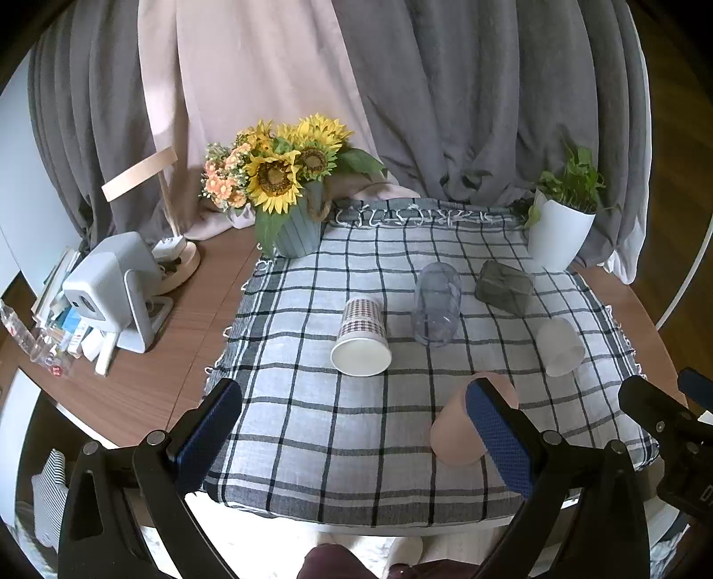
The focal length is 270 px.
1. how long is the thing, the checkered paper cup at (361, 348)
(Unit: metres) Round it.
0.10 meters
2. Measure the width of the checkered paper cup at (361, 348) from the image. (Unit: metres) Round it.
0.06 meters
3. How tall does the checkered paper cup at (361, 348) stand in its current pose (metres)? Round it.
0.07 meters
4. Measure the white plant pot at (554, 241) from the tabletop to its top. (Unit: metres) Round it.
0.14 meters
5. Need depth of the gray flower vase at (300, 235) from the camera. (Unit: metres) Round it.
0.51 meters
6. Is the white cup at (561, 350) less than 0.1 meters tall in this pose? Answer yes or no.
Yes
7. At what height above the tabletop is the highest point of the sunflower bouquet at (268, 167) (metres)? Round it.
0.26 meters
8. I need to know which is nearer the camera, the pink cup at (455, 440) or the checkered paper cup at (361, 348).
The pink cup
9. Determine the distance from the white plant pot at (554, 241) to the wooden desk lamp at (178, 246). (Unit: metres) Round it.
0.83 meters
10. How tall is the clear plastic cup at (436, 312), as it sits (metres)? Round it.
0.07 meters
